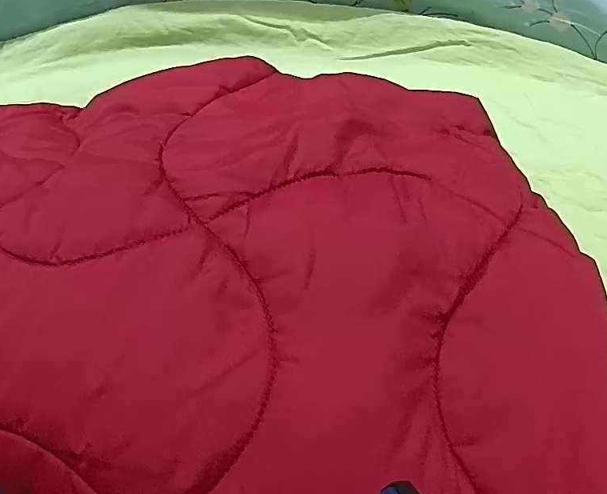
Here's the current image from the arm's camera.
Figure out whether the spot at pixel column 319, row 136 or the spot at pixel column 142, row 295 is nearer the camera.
spot at pixel column 142, row 295

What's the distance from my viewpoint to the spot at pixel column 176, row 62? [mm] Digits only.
521

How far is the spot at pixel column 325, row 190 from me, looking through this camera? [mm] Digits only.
221

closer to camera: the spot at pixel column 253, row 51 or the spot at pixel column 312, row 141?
spot at pixel column 312, row 141

